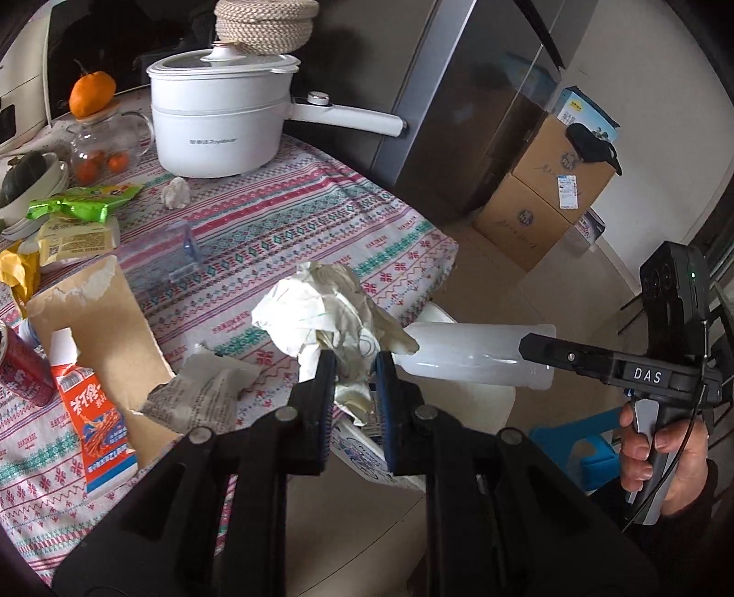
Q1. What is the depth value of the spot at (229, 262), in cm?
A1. 29.2 centimeters

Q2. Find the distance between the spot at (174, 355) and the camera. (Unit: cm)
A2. 21.4 centimeters

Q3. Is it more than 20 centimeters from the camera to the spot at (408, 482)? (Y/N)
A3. Y

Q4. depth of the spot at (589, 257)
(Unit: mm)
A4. 1567 millimeters

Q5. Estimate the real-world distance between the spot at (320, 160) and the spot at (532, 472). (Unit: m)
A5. 0.509 meters

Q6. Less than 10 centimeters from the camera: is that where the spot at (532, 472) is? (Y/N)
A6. Y

